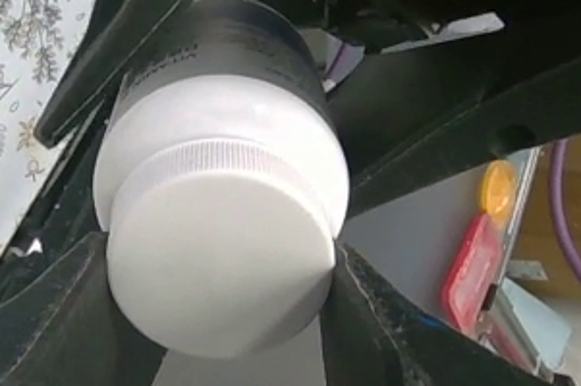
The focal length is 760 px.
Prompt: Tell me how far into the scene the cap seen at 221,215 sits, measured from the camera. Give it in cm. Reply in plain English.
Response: The cap seen at 221,215 is at a depth of 12.5 centimetres.

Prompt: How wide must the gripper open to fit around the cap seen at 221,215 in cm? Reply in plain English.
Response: A grasp on the cap seen at 221,215 requires a jaw opening of about 3.8 centimetres.

